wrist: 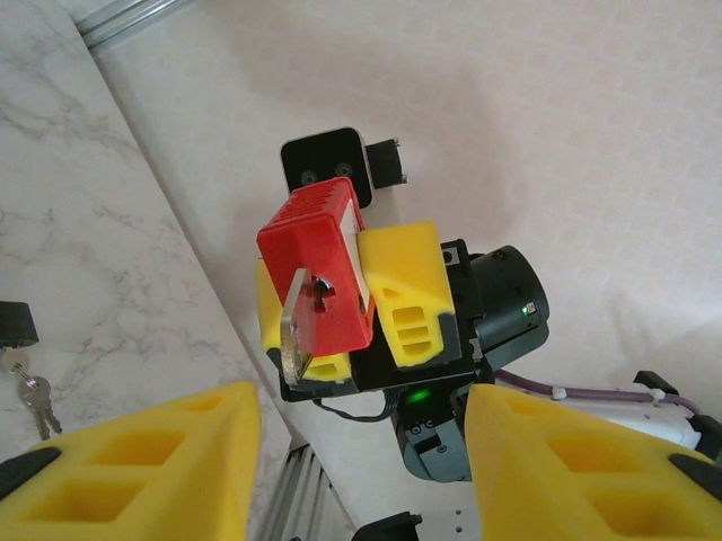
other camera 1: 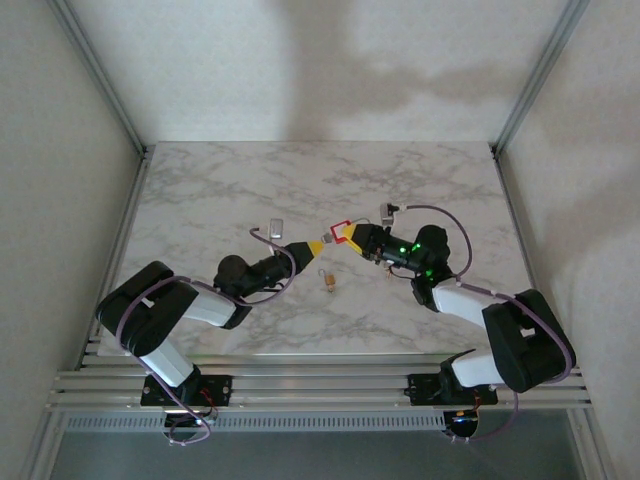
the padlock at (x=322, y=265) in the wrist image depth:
10.9 cm.
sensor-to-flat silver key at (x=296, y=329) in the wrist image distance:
9.5 cm.
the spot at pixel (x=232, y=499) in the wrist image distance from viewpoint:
7.7 cm.
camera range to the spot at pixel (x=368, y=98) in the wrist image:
68.9 cm.
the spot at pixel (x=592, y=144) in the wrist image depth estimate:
69.0 cm.
